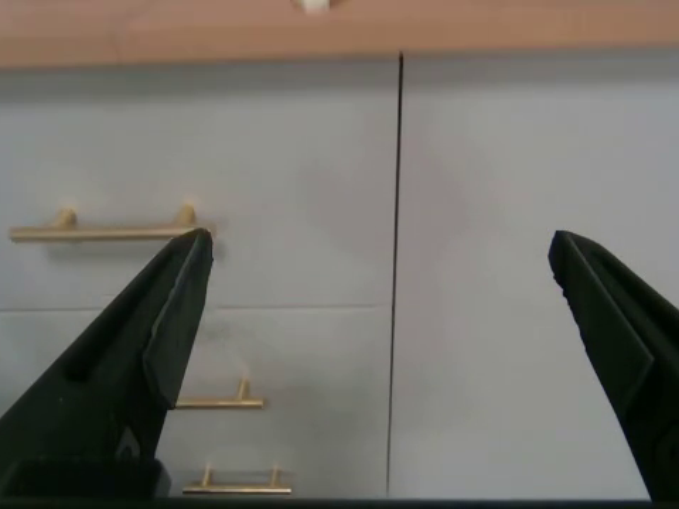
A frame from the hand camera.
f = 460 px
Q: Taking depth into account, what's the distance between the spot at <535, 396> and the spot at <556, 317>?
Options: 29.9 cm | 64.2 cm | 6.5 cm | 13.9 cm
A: 13.9 cm
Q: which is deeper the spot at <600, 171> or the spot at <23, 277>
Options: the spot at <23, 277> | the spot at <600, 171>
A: the spot at <23, 277>
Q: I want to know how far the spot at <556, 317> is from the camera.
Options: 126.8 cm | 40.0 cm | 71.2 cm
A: 40.0 cm
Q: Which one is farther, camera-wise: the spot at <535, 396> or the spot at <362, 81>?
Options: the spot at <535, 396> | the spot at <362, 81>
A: the spot at <535, 396>
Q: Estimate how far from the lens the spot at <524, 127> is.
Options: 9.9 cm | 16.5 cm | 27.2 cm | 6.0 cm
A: 27.2 cm
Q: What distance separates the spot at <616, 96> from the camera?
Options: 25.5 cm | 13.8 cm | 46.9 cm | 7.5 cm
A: 25.5 cm
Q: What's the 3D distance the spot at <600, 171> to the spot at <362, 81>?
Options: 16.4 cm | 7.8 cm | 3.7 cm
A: 16.4 cm
